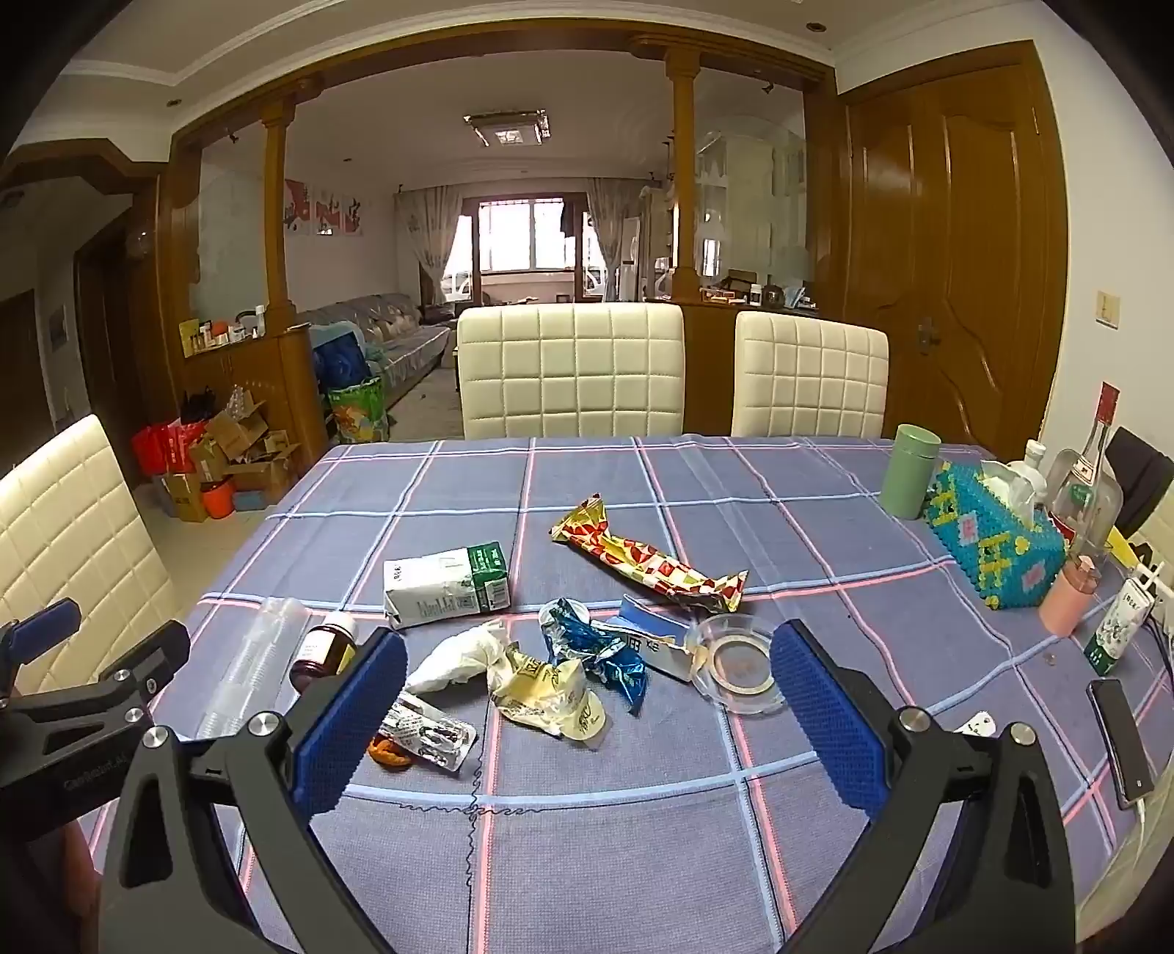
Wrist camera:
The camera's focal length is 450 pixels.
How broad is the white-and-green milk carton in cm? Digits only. 5.6
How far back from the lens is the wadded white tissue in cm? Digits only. 28.1
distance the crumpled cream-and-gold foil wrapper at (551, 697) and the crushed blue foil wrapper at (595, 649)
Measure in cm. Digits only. 5.3
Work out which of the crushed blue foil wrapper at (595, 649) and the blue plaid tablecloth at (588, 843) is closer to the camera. blue plaid tablecloth
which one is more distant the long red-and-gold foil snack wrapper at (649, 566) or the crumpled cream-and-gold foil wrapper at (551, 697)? long red-and-gold foil snack wrapper
